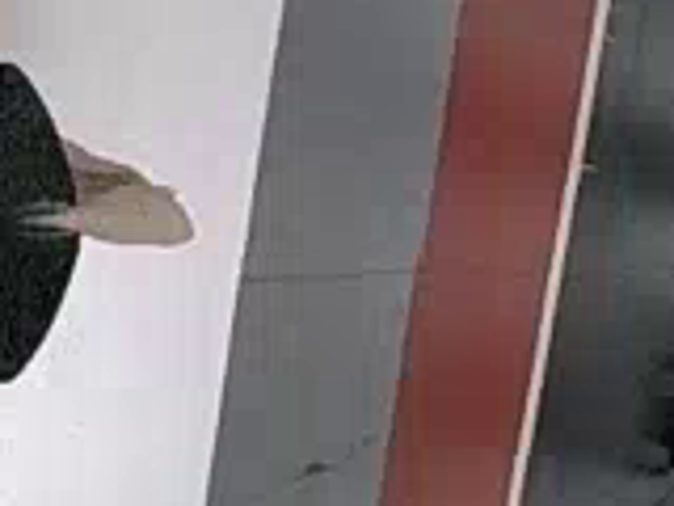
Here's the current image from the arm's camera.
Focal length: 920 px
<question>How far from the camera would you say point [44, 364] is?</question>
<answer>Close to 320 mm.</answer>
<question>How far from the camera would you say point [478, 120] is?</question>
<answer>Close to 2247 mm.</answer>
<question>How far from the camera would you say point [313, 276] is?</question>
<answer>Close to 1803 mm.</answer>
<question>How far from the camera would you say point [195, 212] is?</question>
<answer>Close to 365 mm.</answer>
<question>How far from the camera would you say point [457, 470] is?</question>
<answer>Close to 2557 mm.</answer>
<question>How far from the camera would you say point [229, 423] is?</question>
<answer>Close to 1679 mm.</answer>
